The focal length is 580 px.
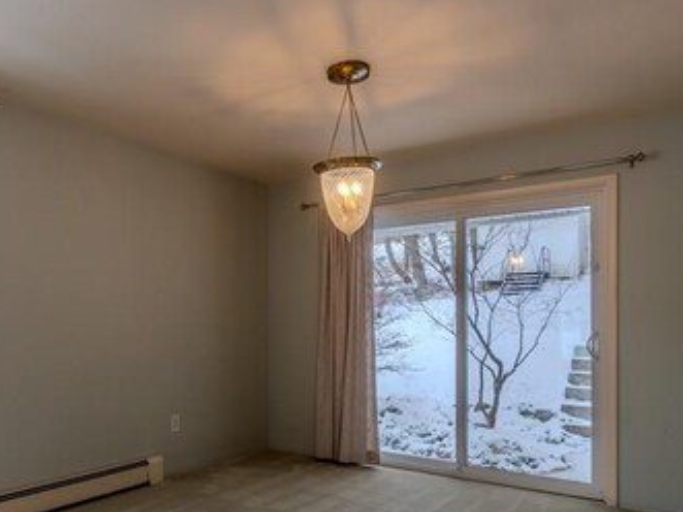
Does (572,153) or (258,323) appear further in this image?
(258,323)

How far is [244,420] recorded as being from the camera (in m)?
4.81

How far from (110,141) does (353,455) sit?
9.70 feet

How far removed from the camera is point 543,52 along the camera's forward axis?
121 inches

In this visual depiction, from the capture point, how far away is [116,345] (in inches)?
144

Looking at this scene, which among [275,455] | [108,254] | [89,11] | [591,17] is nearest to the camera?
[89,11]

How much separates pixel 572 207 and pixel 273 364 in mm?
2586

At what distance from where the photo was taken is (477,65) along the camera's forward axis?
3.14 m

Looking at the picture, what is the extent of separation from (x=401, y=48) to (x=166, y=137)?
1.75 metres

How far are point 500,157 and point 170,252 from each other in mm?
2405

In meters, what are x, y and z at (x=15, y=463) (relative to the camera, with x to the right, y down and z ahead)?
(-1.84, 1.17, 2.90)

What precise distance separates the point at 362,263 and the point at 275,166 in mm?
1035

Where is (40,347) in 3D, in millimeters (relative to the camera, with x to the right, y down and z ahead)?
(-1782, 535, 3127)

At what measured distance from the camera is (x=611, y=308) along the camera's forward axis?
4.02 metres

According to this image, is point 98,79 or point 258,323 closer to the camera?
point 98,79

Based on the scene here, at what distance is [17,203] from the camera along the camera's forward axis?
3.07 m

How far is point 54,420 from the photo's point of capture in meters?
3.17

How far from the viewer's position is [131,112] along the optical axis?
338 cm

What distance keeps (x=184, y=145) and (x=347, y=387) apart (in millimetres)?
2213

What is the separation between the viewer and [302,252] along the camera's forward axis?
201 inches

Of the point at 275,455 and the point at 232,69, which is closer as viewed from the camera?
the point at 232,69

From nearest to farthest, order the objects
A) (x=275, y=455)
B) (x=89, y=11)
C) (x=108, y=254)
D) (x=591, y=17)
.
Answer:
(x=89, y=11)
(x=591, y=17)
(x=108, y=254)
(x=275, y=455)

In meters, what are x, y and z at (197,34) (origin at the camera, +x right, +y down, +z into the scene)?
(-0.65, -0.95, 2.57)
